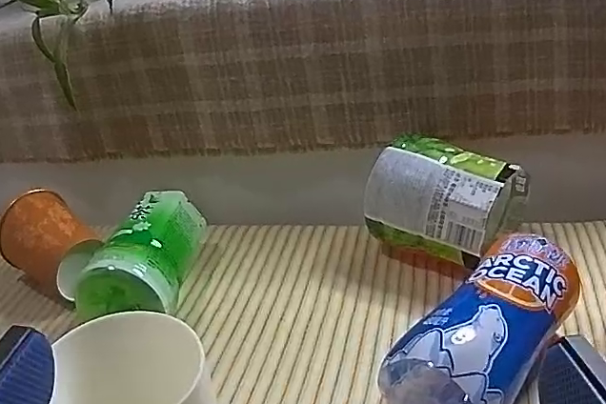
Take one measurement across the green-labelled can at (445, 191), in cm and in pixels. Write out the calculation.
Physical size ≈ 7.6 cm
Edge pixels: (431, 257), (456, 147)
Size in the image = √((456 - 431)² + (257 - 147)²) = 113 px
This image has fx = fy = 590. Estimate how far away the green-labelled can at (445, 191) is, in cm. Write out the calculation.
Depth = focal length · physical size / size in the image = 590 · 7.6 / 113 = 39.7 cm
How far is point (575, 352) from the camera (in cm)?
9.0
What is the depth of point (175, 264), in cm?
39.1
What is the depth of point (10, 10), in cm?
62.4
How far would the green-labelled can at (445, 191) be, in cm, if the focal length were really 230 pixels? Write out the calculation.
Depth = focal length · physical size / size in the image = 230 · 7.6 / 113 = 15.5 cm
